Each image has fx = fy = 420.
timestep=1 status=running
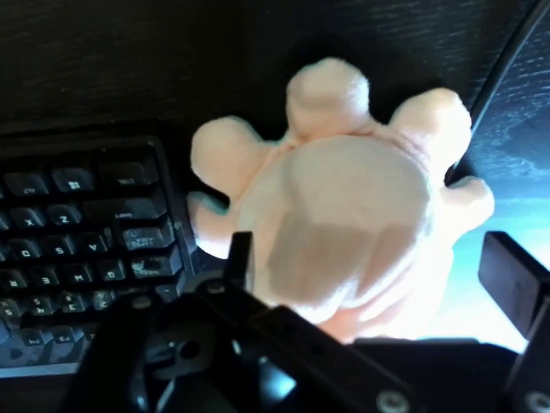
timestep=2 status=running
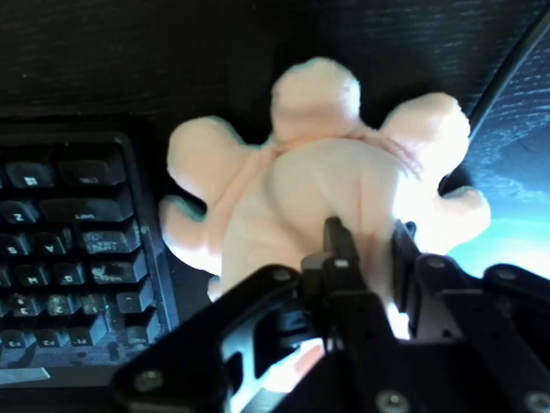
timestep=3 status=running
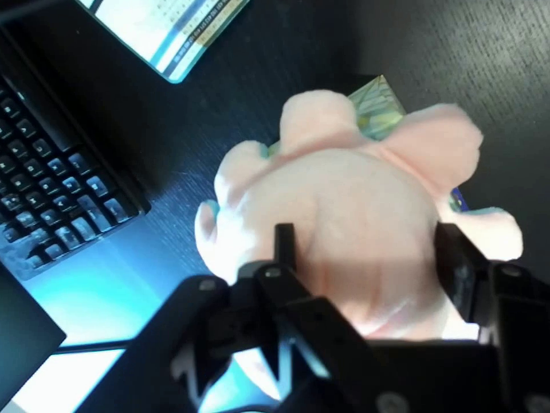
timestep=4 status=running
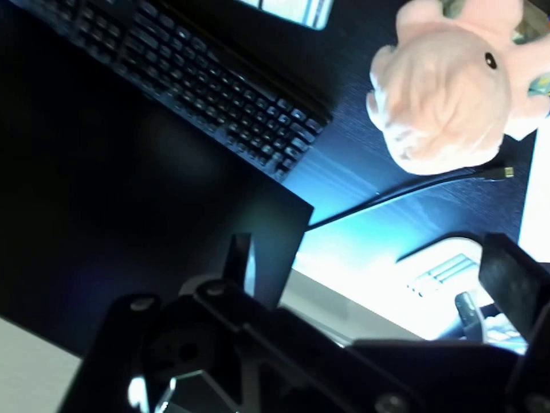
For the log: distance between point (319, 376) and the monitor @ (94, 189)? From point (319, 376) to the monitor @ (94, 189) it is 47 centimetres.
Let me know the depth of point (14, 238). From where the picture was taken, point (14, 238) is about 44 centimetres away.
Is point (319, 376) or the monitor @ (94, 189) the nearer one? Of point (319, 376) and the monitor @ (94, 189), the one in front from the camera's view is point (319, 376).
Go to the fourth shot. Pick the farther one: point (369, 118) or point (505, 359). Depth comparison of point (369, 118) and point (505, 359): the farther is point (369, 118).
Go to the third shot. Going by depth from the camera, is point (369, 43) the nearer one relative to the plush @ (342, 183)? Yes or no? no
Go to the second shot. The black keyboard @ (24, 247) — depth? Along the camera's viewing axis, the black keyboard @ (24, 247) is 21 centimetres out.
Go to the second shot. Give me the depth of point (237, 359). In camera coordinates, point (237, 359) has a depth of 10 centimetres.
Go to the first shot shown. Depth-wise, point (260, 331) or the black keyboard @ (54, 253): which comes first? Looking at point (260, 331) and the black keyboard @ (54, 253), the camera sits closer to point (260, 331).
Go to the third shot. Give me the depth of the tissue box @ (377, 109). The depth of the tissue box @ (377, 109) is 31 centimetres.
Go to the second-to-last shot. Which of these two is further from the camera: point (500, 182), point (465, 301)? Comparing how far point (500, 182) and point (465, 301) are from the camera, the farther is point (500, 182).
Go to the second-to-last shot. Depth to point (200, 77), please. The estimated depth of point (200, 77) from the camera is 35 centimetres.
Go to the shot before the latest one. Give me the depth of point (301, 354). Seen from the camera, point (301, 354) lies at a depth of 9 centimetres.
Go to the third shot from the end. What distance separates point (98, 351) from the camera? Point (98, 351) lies at roughly 26 centimetres from the camera.
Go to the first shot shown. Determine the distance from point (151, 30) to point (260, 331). The segment joining point (151, 30) and point (260, 331) has a length of 17 centimetres.
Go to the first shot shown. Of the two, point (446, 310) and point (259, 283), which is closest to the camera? Between point (446, 310) and point (259, 283), the lens is nearest to point (259, 283).
